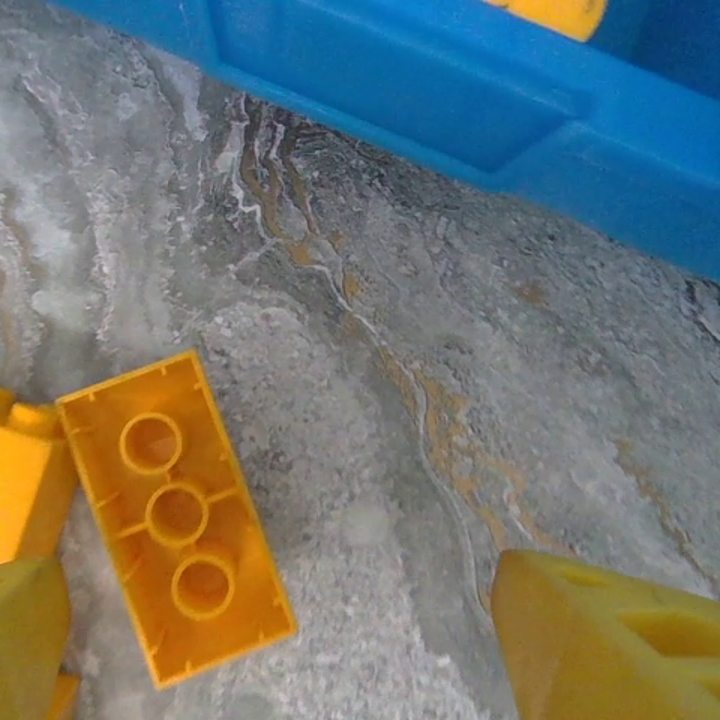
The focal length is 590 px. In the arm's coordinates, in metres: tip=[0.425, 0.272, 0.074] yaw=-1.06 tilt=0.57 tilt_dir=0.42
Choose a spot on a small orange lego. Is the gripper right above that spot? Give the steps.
Small orange lego: pixel (161, 476)
Where the gripper would land: (271, 542)
Offset right in the picture ≈ -0.025 m
Offset up in the picture ≈ 0.014 m
Picture right, in the arm's axes = (cos(yaw), sin(yaw)) = (cos(-1.06), sin(-1.06)) = (0.489, -0.872)
Picture up, in the arm's axes = (-sin(yaw), cos(yaw)) = (0.872, 0.489)
Move = offset right × picture right + offset up × picture up = -0.025 × (0.489, -0.872) + 0.014 × (0.872, 0.489) = (0.000, 0.029) m
Target = tip + move = (0.425, 0.272) + (0.000, 0.029) = (0.425, 0.301) m
Length of the move = √(0.000² + 0.029²) = 0.029 m
Lined up (within 0.02 m)? 0.029 ≥ 0.02, so no
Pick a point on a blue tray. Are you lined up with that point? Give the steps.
Blue tray: pixel (621, 131)
Where the gripper would land: (271, 542)
Offset right in the picture ≈ 0.058 m
Offset up in the picture ≈ 0.073 m
Picture right, in the arm's axes = (cos(yaw), sin(yaw)) = (cos(-1.06), sin(-1.06)) = (0.489, -0.872)
Picture up, in the arm's axes = (-sin(yaw), cos(yaw)) = (0.872, 0.489)
Move = offset right × picture right + offset up × picture up = 0.058 × (0.489, -0.872) + 0.073 × (0.872, 0.489) = (0.092, -0.015) m
Target = tip + move = (0.425, 0.272) + (0.092, -0.015) = (0.517, 0.257) m
Length of the move = √(0.092² + (-0.015)²) = 0.093 m
Lined up (within 0.02 m)? 0.093 ≥ 0.02, so no
